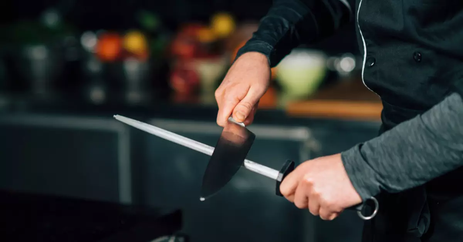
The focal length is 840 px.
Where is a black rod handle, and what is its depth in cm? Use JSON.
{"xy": [357, 207], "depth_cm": 109.2}
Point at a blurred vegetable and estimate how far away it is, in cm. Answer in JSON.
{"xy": [108, 46], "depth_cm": 242.2}
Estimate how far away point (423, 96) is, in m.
1.175
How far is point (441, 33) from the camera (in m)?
1.138
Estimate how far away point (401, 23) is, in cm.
117.5
